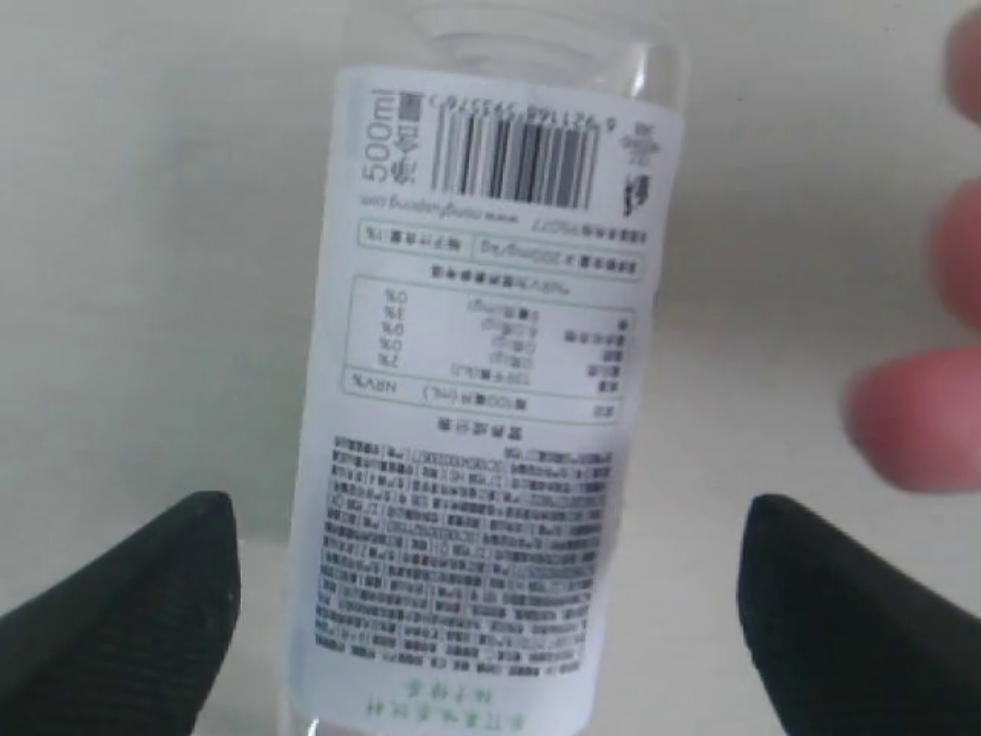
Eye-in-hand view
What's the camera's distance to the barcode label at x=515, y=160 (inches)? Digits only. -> 4.6
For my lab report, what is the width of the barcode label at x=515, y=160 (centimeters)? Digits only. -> 1.3
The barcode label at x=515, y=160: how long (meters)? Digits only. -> 0.025
